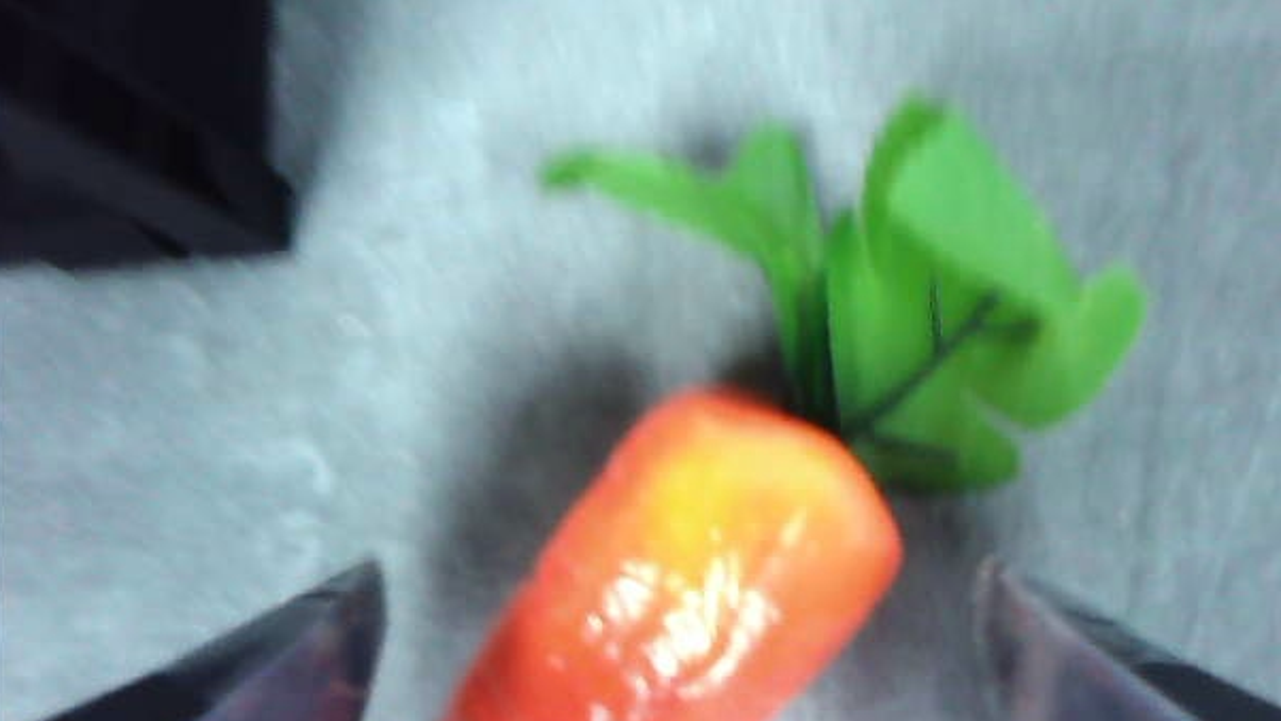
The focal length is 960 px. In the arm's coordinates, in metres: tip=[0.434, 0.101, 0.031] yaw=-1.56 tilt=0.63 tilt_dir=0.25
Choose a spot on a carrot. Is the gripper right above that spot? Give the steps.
Carrot: pixel (630, 673)
Spot straight below the gripper: (686, 586)
Offset right in the image ≈ -0.004 m
Offset up in the image ≈ -0.012 m
Image right, in the arm's axes = (cos(yaw), sin(yaw)) = (cos(-1.56), sin(-1.56)) = (0.011, -1.000)
Image up, in the arm's axes = (-sin(yaw), cos(yaw)) = (1.000, 0.011)
Move = offset right × image right + offset up × image up = -0.004 × (0.011, -1.000) + (-0.012) × (1.000, 0.011) = (-0.012, 0.004) m
Target = tip + move = (0.434, 0.101) + (-0.012, 0.004) = (0.422, 0.105) m
Distance to move = √((-0.012)² + 0.004²) = 0.013 m
Lined up (within 0.02 m)? 0.013 < 0.02, so yes
